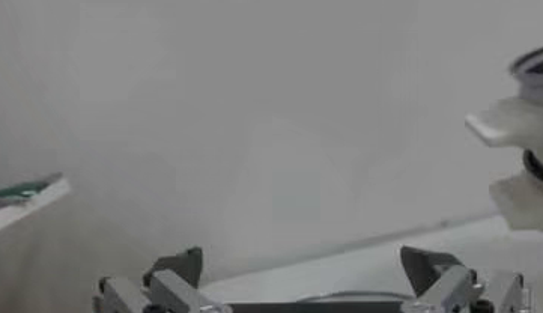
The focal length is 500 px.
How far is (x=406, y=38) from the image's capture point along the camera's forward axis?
61.4 centimetres

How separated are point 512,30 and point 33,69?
64.1 cm

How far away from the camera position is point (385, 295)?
53.1cm

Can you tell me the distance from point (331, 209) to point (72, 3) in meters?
0.451

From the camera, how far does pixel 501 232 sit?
59.5 cm

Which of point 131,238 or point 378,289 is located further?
point 131,238

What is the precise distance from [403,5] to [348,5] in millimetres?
69

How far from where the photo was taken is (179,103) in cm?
67.6

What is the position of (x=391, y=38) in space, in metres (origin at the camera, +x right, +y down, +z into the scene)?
(0.152, -0.149, 0.617)

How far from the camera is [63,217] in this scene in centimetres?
74.1

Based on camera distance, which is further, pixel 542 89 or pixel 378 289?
pixel 378 289

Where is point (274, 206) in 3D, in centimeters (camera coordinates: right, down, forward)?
(0.4, 6.9, 68.9)

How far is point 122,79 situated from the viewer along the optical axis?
681mm

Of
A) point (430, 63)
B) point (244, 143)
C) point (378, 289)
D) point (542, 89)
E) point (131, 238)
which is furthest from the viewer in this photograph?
point (131, 238)

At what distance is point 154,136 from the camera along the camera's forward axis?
2.270 feet

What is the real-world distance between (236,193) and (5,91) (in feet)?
1.203

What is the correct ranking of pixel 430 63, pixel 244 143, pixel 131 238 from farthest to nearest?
pixel 131 238, pixel 244 143, pixel 430 63

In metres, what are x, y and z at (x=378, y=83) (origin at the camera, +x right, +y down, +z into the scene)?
(0.137, -0.094, 0.632)

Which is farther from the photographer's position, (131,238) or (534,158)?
(131,238)

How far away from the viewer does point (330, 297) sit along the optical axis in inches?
22.26

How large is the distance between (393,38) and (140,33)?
33.4 centimetres

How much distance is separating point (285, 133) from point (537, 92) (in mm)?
389

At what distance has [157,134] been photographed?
691 mm
